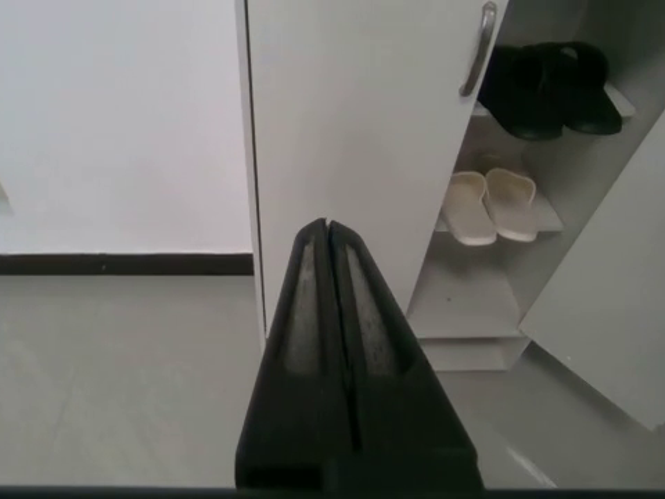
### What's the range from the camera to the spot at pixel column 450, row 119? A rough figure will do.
53 centimetres

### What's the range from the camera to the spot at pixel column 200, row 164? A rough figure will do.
86 centimetres

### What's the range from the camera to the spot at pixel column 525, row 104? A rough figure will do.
59 centimetres

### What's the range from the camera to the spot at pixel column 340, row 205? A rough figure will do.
60 centimetres

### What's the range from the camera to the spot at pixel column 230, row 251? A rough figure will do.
103 centimetres

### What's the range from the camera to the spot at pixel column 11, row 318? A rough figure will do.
95 centimetres

